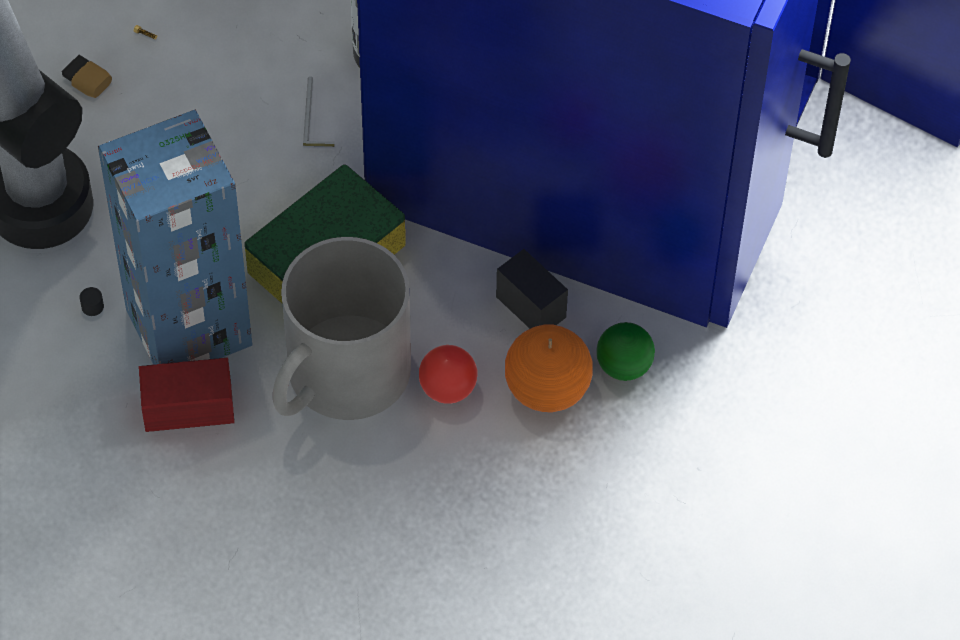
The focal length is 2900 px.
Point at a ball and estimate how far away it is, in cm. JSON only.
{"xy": [625, 351], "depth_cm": 210.0}
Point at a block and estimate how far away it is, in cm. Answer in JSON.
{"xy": [531, 291], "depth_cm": 212.8}
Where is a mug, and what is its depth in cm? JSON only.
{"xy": [344, 308], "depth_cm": 214.7}
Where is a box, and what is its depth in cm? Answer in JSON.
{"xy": [177, 241], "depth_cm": 199.1}
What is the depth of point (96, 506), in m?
2.073
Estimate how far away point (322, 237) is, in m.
2.148
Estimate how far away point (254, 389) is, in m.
2.126
